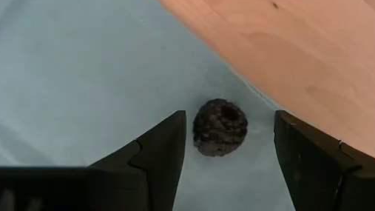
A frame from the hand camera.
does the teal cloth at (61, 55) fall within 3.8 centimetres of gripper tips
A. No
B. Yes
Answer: A
